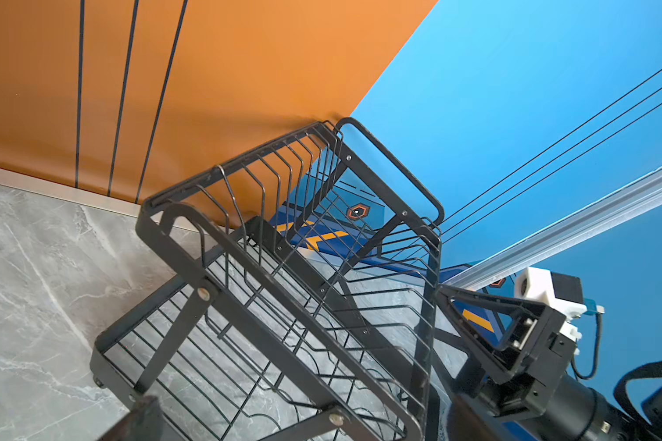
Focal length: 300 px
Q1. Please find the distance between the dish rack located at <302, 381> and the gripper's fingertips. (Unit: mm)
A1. 79 millimeters

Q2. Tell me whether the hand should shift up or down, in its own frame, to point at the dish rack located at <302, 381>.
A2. down

